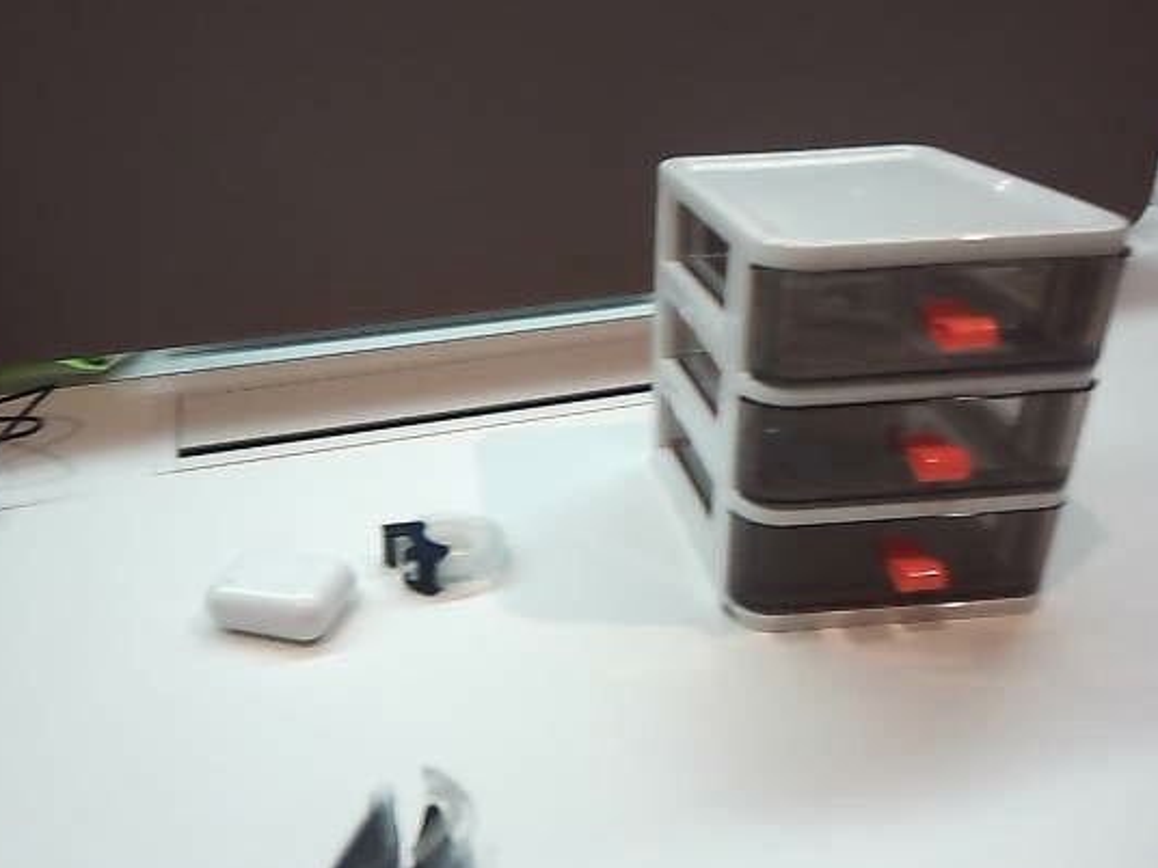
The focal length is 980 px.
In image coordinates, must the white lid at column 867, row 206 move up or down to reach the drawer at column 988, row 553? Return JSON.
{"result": "down"}
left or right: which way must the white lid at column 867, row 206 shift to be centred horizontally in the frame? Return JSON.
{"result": "left"}
